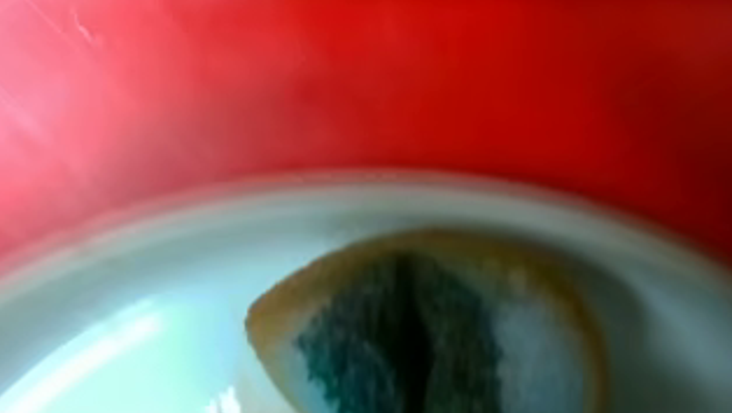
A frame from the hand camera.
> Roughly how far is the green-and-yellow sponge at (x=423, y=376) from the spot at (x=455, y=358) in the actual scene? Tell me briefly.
Roughly 0.4 cm.
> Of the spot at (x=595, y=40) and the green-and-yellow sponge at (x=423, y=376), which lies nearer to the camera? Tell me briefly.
Closer: the green-and-yellow sponge at (x=423, y=376)
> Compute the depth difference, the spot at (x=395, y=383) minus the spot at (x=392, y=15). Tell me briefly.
Approximately -2.4 cm.
